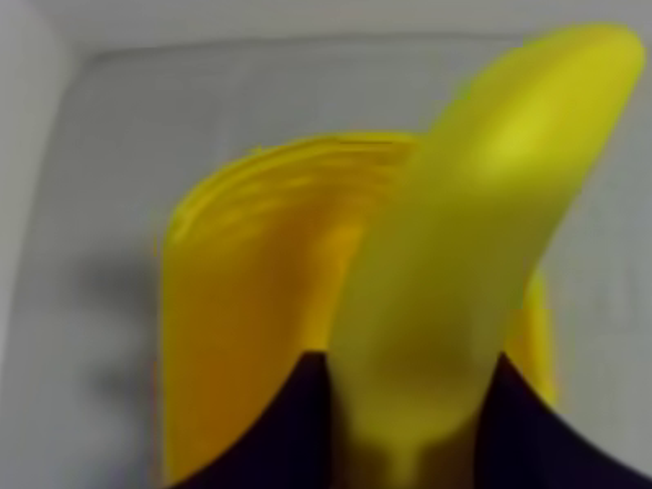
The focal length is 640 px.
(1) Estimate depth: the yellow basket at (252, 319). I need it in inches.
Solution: 15.0
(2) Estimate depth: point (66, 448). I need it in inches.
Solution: 17.1
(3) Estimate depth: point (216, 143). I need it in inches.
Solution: 19.2
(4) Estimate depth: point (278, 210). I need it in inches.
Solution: 15.0
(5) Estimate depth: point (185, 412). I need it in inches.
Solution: 12.4
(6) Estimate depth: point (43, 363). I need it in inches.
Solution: 18.1
